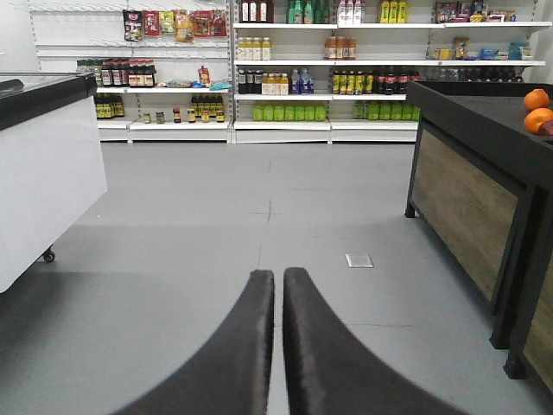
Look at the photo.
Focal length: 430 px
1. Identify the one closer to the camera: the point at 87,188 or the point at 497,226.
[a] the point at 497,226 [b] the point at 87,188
a
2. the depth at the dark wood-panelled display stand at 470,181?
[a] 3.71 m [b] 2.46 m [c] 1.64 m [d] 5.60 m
c
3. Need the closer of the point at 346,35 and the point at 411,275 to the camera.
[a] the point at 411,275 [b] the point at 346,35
a
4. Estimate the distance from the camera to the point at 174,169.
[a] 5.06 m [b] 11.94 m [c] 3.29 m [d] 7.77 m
c
